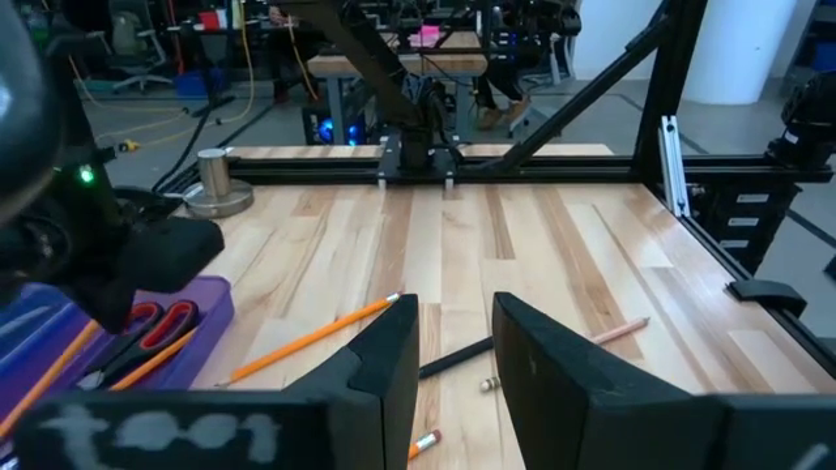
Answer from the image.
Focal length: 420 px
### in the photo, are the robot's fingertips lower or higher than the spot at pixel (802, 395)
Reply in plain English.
The robot's fingertips are higher in the photo.

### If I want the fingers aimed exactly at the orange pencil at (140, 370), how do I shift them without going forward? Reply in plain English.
9.7 in left and 6.6 in down in the end effector's frame.

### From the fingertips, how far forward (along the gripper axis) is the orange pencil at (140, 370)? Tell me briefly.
7.7 in more.

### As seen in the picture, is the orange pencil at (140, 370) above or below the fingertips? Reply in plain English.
In the picture, the orange pencil at (140, 370) is below the fingertips.

